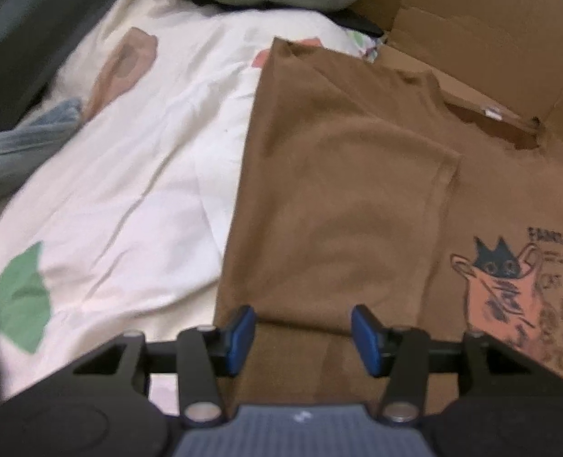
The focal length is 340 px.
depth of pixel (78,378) 64 millimetres
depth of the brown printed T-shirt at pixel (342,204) 224 millimetres
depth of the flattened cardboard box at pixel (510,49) 367 millimetres
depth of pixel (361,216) 223 millimetres
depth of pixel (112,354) 88 millimetres
